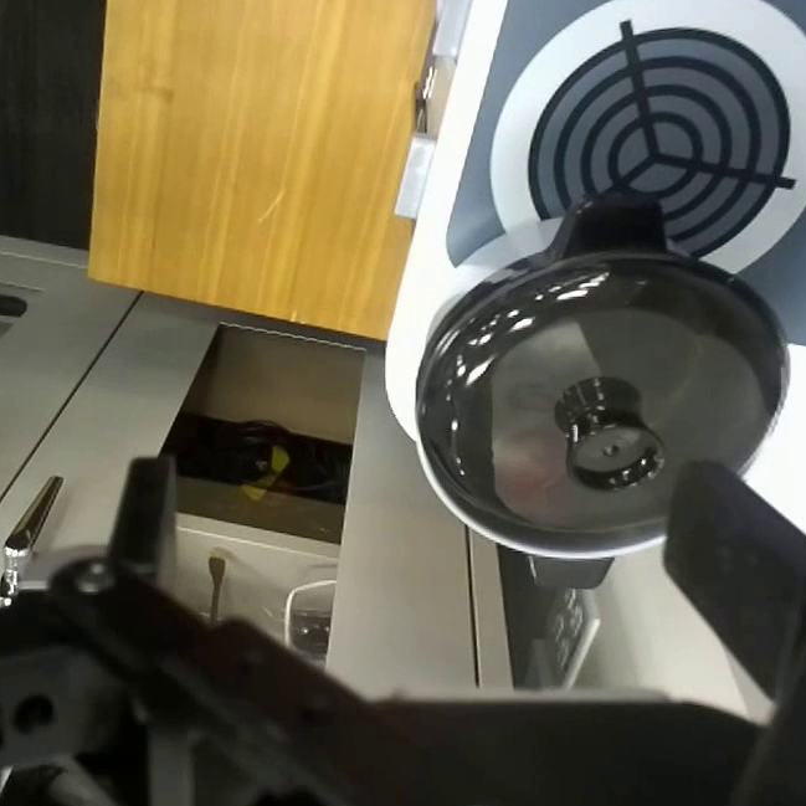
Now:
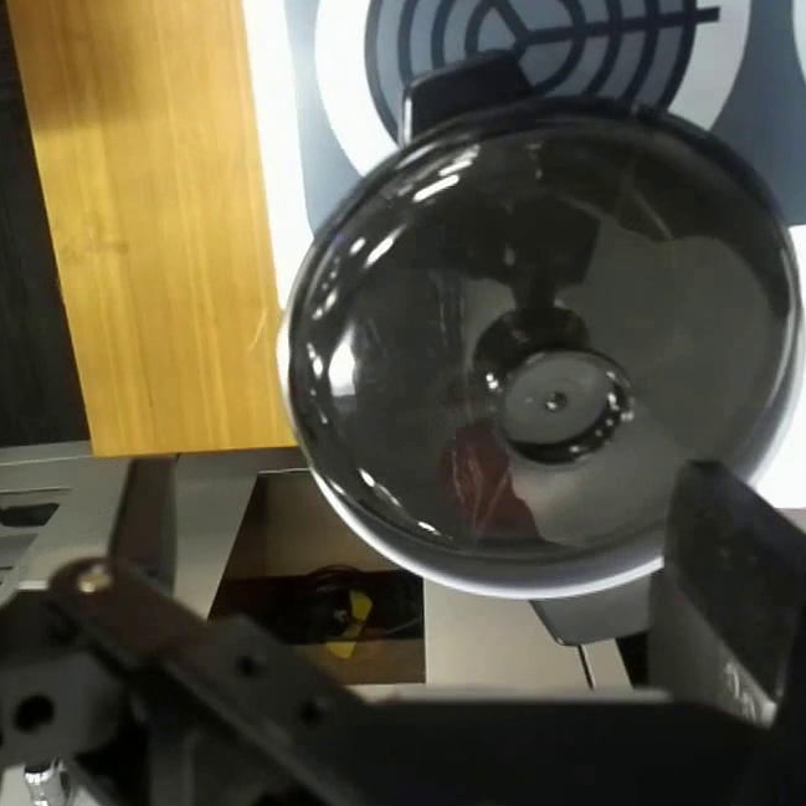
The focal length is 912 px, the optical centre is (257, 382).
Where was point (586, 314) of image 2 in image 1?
[642, 391]
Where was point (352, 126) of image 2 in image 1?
[506, 180]
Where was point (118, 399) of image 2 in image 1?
[124, 233]
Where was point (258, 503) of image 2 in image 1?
[213, 351]
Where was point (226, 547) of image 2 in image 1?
[183, 388]
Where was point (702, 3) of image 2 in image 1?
[785, 174]
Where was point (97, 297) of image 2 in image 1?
[131, 134]
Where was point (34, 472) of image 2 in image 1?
[5, 264]
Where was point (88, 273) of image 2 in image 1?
[128, 109]
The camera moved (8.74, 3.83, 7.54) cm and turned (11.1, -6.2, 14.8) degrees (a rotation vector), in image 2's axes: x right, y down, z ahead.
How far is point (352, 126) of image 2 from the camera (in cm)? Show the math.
In image 1: (506, 180)
Lens distortion: small
Without the rotation = (506, 180) rotated by (-11.1, 6.2, -14.8) degrees = (567, 285)
Parallax in x = 567 - 352 = 215 px
Pixels from centre = 567 - 257 = 310 px
Depth = (focal length · move right - pixels from centre · move ahead) / parallax = (912 · 8.74 - 310 · 7.54) / 215 = (7970.88 - 2337.4) / 215 = 5633.48 / 215 = 26.2 cm
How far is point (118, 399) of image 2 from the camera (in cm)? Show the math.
In image 1: (124, 233)
Lens distortion: small
Without the rotation = (124, 233) rotated by (-11.1, 6.2, -14.8) degrees = (213, 435)
Parallax in x = 213 - 118 = 95 px
Pixels from centre = 213 - 257 = -44 px
Depth = (focal length · move right - pixels from centre · move ahead) / parallax = (912 · 8.74 - (-44) · 7.54) / 95 = (7970.88 - (-331.76)) / 95 = 8302.64 / 95 = 87.4 cm
